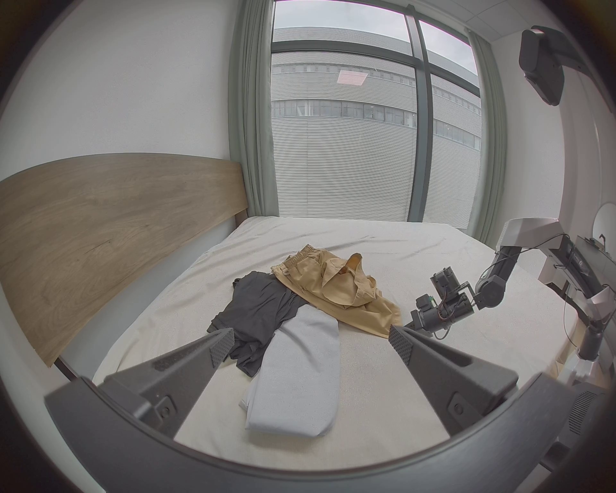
Operator: Which object, the surface at (307, 363) or the surface at (183, 175), has more distance to the camera? Reply in plain English.
Robot: The surface at (183, 175) sits farther back.
Operator: the depth at the surface at (398, 188)? Reply in plain English.
Robot: Estimated at 147.9 centimetres.
Operator: Tell me the distance from the viewpoint to the surface at (447, 282). Reply in plain English.
Robot: Estimated at 29.5 centimetres.
